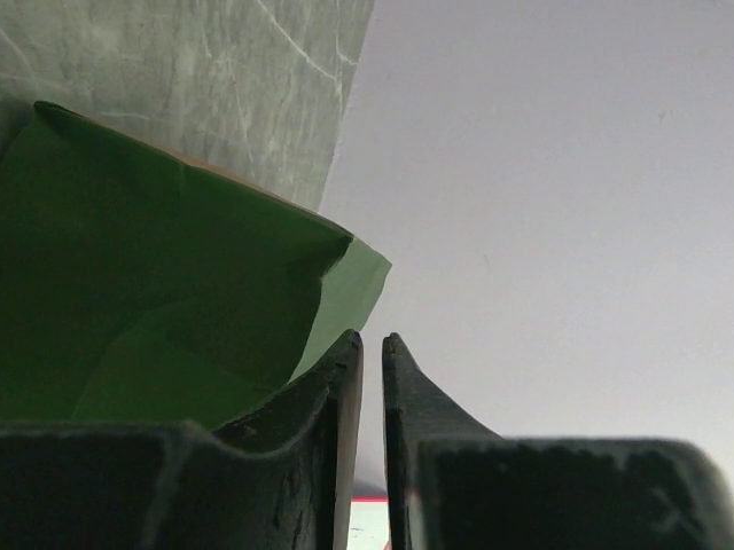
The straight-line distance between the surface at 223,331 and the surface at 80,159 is 7.2 cm.
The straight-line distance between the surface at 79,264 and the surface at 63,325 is 2.1 cm.
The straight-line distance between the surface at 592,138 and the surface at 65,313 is 48.2 cm.
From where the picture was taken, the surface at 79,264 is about 16.7 cm away.
